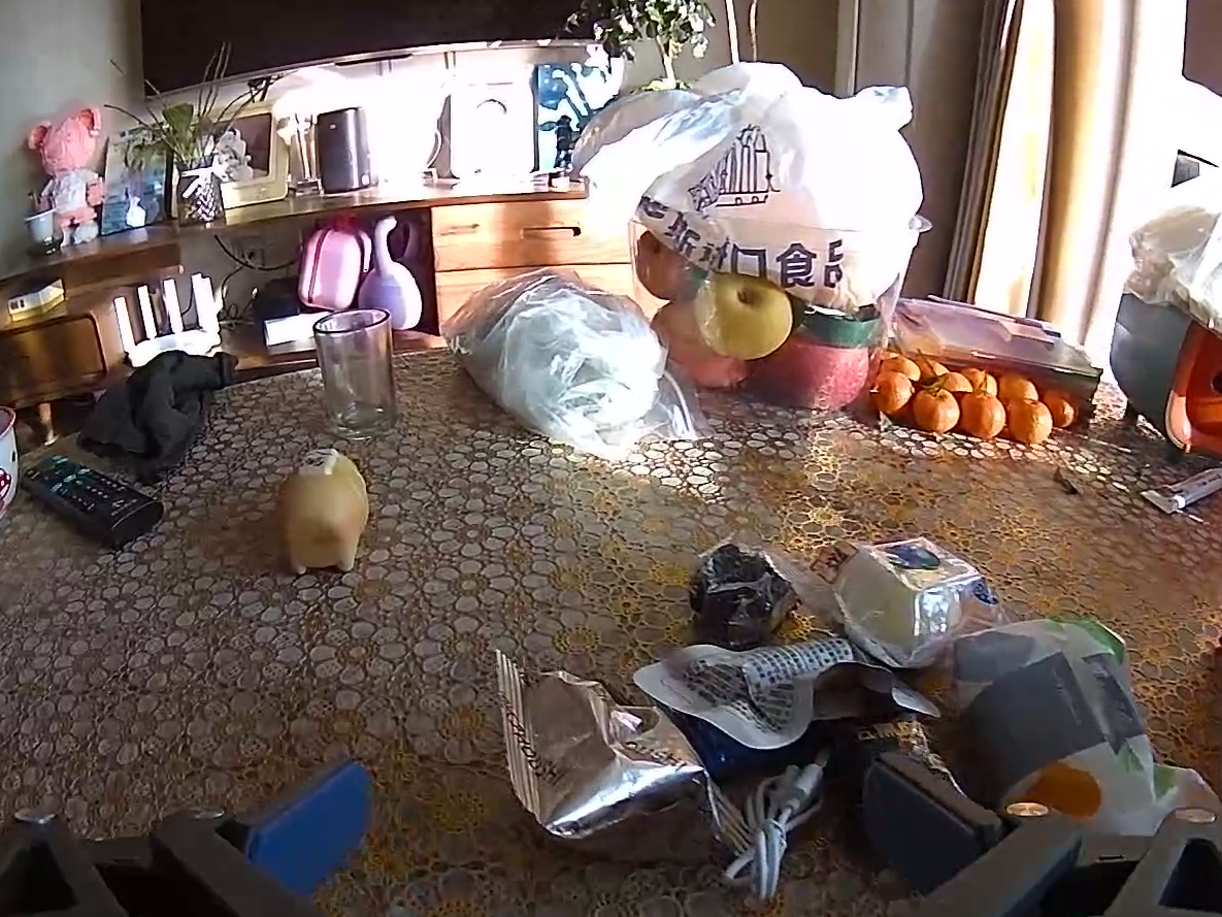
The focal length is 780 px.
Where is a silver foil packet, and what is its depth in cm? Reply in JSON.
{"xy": [593, 762], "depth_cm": 21.8}
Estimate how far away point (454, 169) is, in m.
1.68
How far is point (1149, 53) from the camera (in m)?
1.02
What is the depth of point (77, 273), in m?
1.47
